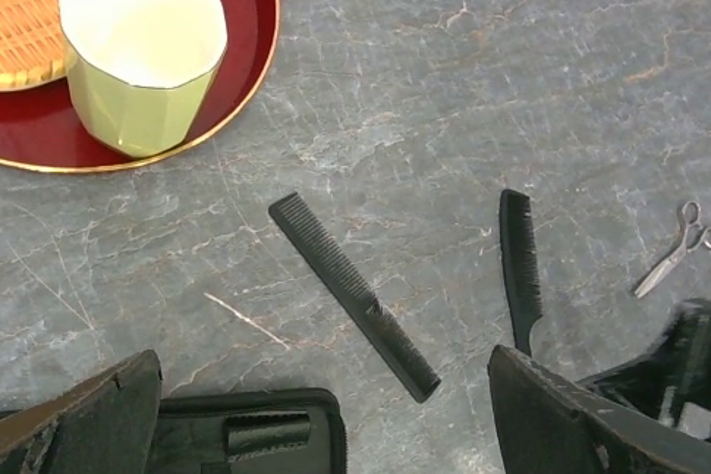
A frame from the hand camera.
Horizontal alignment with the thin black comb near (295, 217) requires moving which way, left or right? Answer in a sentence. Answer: Compared with the jaws, the thin black comb near (295, 217) is off to the left.
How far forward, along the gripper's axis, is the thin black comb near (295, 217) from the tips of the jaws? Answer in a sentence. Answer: Along the gripper's pointing direction, the thin black comb near (295, 217) lies ahead of the fingertips by 234 mm.
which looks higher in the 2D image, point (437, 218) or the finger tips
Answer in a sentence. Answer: Point (437, 218) is higher in the 2D image.
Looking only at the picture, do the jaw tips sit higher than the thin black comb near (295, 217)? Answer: No.
